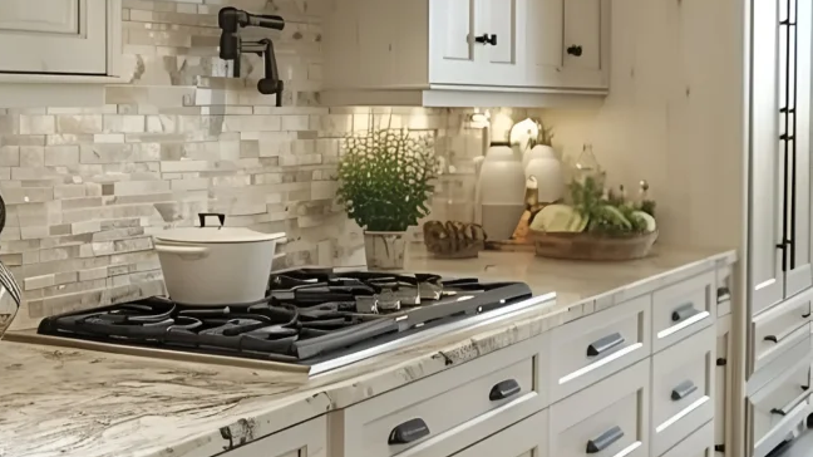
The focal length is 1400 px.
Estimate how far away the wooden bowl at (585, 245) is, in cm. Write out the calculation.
Edges: (532, 247), (652, 247)
Actual size ~ 35.7 cm
Apparent size = 652 - 532 = 120 px
Depth = focal length * actual size / apparent size = 1400 * 35.7 / 120 = 416.5 cm
